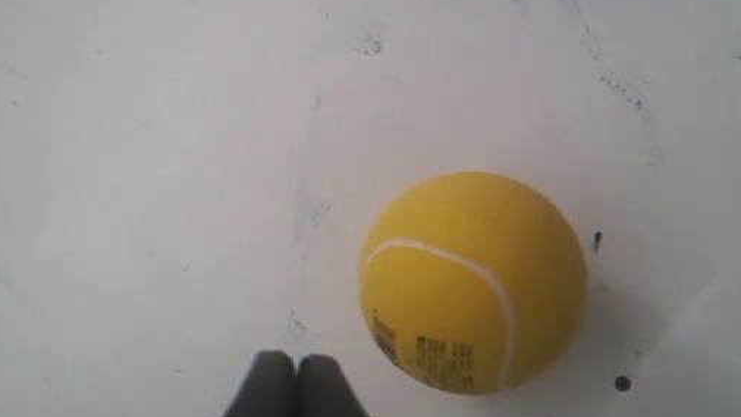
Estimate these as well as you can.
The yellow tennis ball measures 2 inches across.
